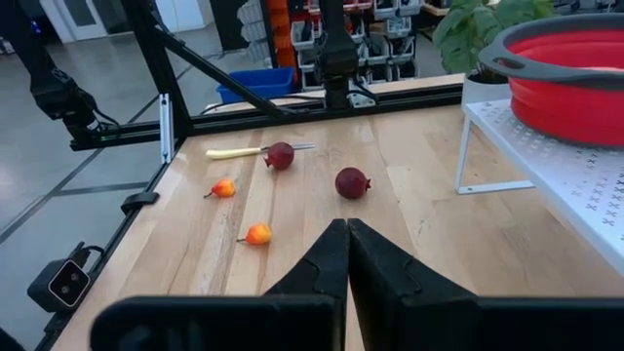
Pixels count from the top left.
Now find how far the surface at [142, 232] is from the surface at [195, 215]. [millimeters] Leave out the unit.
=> 80
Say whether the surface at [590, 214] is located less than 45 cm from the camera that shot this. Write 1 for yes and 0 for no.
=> 1
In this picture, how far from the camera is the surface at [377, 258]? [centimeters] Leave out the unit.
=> 7.3
